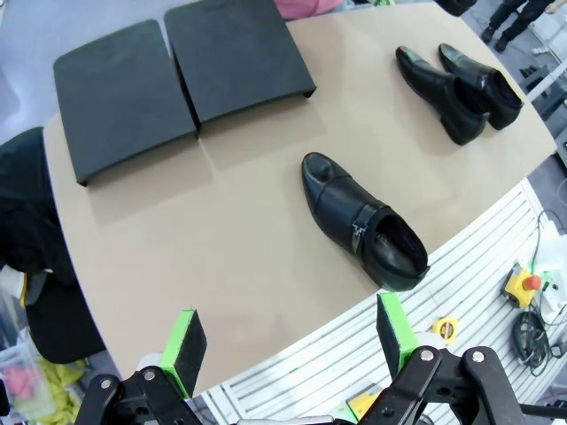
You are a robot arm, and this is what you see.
Checking the point at 264,228 against the point at 372,258, the farther from the camera turns out to be the point at 264,228.
Of the point at 68,91 and the point at 88,24, the more distant from the viewpoint is the point at 88,24.
The estimated depth of the point at 6,257 from the camera is 716 millimetres.
Between the point at 272,163 and the point at 271,322, the object deeper in the scene is the point at 272,163.
The distance of the point at 272,163 from the point at 68,91 is about 386 millimetres.
